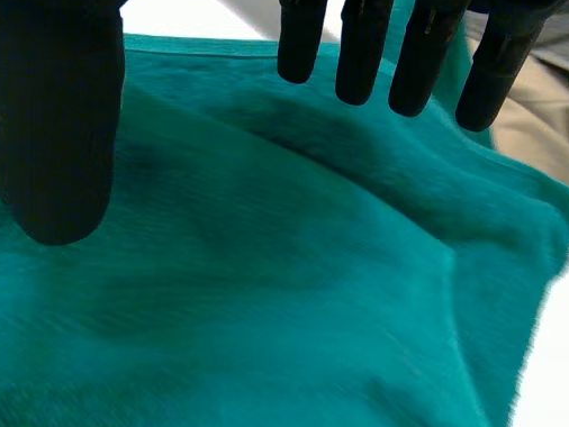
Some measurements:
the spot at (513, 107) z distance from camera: 362 mm
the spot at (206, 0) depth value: 295 mm
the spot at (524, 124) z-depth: 360 mm
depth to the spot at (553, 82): 359 mm
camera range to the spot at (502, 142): 359 mm
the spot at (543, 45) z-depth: 359 mm
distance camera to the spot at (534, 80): 360 mm
